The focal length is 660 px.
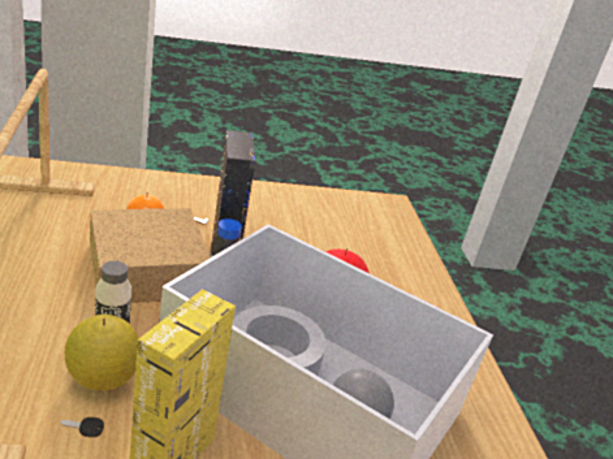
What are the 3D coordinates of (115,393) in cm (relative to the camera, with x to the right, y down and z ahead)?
(-21.3, 18.3, 71.2)

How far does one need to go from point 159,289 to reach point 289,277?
17.2 cm

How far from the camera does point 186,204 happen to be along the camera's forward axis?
110.0 centimetres

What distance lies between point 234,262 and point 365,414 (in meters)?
0.278

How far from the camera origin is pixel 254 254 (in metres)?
0.845

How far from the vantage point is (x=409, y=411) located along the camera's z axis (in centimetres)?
78.0

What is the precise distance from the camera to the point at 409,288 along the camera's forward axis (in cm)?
101.0

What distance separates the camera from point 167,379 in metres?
0.535

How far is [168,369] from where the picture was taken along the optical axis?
53.0cm

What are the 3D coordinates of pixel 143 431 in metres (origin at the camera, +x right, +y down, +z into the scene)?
(-0.147, 0.181, 0.578)

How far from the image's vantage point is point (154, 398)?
553 millimetres

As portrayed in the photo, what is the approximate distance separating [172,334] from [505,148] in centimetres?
232.0

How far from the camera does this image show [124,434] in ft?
2.187
